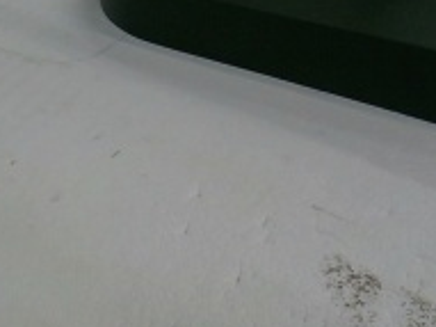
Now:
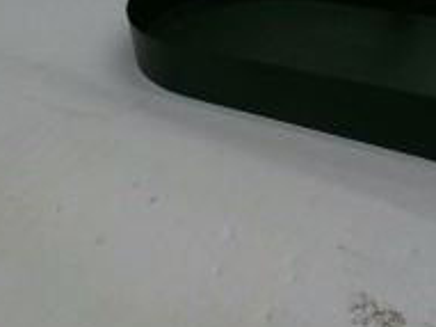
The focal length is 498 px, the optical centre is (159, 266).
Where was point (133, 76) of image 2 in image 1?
[96, 20]
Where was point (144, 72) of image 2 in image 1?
[109, 15]
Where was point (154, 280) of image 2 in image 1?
[115, 240]
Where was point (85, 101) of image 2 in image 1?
[43, 46]
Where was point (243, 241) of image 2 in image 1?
[212, 199]
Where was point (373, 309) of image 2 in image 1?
[348, 273]
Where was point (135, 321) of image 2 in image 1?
[94, 284]
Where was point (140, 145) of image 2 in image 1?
[102, 94]
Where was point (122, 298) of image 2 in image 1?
[80, 260]
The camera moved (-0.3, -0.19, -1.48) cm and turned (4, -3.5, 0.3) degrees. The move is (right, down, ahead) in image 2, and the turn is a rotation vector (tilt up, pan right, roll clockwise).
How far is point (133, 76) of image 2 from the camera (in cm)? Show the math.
Match in image 1: (96, 20)
Lens distortion: small
Without the rotation = (96, 20) rotated by (-4, 3.5, -0.3) degrees = (127, 63)
Shift in y = 63 - 76 = -13 px
Pixels from centre = 63 - 266 = -203 px
Depth = (focal length · move down - pixels from centre · move ahead) / shift = (498 · (-0.19) - (-203) · (-1.48)) / (-13) = (-94.62 - 300.44) / (-13) = -395.06 / (-13) = 30.4 cm
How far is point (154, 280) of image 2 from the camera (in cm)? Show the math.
Match in image 1: (115, 240)
Lens distortion: small
Without the rotation = (115, 240) rotated by (-4, 3.5, -0.3) degrees = (146, 275)
Shift in x = 146 - 154 = -8 px, too small to triangulate
Depth by eye ≈ 19.6 cm
